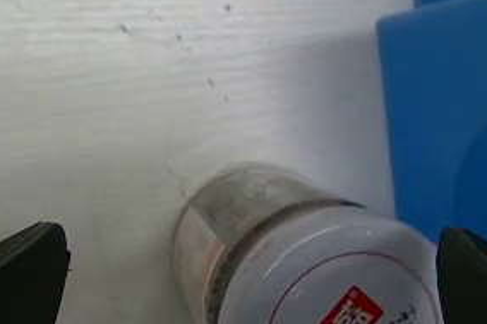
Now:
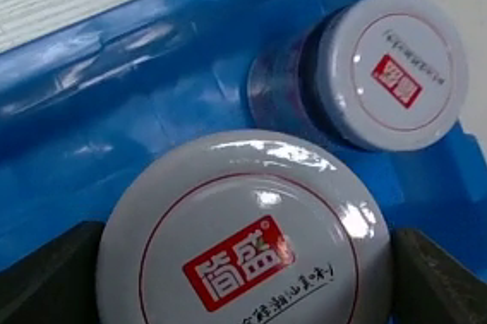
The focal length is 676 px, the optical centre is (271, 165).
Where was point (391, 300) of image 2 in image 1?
on the gripper
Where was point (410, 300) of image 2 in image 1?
on the gripper
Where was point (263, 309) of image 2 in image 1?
moved
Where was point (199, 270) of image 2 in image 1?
moved
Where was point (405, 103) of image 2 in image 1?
out of view
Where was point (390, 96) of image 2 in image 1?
out of view
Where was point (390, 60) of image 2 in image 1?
out of view
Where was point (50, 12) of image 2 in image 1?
out of view
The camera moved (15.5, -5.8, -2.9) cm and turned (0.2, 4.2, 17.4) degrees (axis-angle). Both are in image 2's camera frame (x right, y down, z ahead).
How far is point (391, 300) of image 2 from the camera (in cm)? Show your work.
Same point in image 1: it moves with the camera, so can't triangulate
Depth by eye ≈ 14.0 cm
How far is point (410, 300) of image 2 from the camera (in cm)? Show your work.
Same point in image 1: it moves with the camera, so can't triangulate
Depth by eye ≈ 12.4 cm
